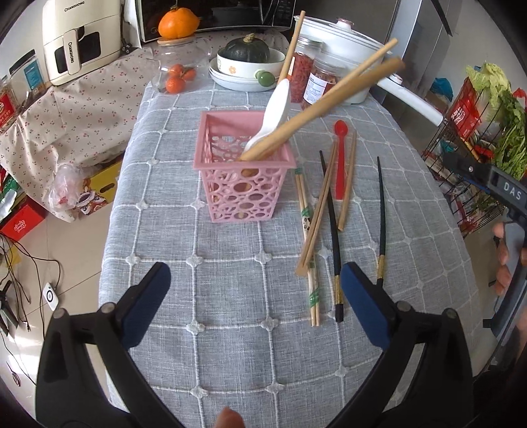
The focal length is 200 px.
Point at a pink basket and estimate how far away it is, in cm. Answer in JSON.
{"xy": [235, 197], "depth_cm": 19.0}
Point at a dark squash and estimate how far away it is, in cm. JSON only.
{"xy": [247, 49], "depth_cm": 31.3}
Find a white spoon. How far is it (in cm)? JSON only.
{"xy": [277, 110], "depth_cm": 15.2}
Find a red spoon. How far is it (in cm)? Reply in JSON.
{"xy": [341, 128], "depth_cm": 33.2}
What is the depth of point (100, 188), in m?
0.49
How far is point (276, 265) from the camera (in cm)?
20.4
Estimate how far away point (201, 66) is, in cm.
36.7
